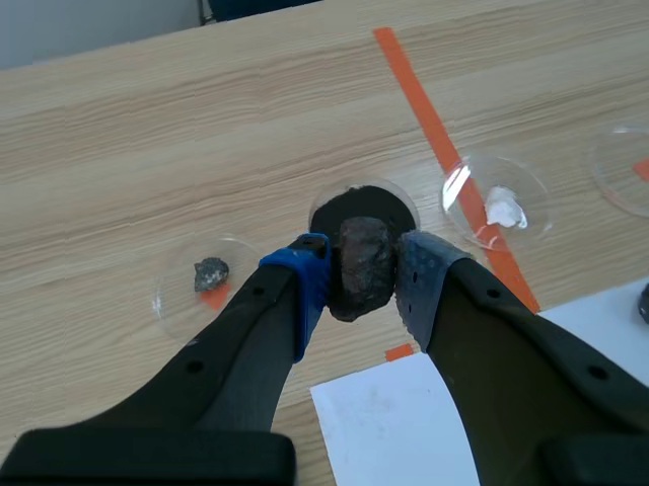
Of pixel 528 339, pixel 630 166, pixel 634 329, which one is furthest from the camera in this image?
pixel 630 166

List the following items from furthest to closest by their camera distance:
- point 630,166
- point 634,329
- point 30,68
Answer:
point 30,68 > point 630,166 > point 634,329

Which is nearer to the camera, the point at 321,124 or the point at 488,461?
the point at 488,461

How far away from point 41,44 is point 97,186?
0.717 m

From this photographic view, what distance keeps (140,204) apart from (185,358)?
0.976 feet

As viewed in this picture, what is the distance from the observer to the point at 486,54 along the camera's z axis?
1.328 ft

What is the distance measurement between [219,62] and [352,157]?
0.180 metres

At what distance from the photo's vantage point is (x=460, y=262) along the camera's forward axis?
11.1 cm

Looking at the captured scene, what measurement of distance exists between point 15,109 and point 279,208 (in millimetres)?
286

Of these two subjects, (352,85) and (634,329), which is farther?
(352,85)

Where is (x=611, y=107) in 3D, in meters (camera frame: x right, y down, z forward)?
(0.269, -0.136, 0.374)

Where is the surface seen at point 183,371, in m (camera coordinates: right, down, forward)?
(-0.028, 0.023, 0.076)

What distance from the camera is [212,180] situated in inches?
13.69

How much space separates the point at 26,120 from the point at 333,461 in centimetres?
41.0

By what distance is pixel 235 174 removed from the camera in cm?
35.0

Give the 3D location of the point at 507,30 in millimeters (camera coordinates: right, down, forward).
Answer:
(190, -233, 418)

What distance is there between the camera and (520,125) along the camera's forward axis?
14.48 inches

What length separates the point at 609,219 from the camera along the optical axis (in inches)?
12.84

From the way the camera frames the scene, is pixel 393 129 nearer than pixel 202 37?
Yes

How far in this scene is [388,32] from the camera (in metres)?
0.420

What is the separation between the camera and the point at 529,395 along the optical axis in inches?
3.22

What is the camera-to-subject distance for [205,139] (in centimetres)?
36.6

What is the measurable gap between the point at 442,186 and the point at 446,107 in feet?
0.295
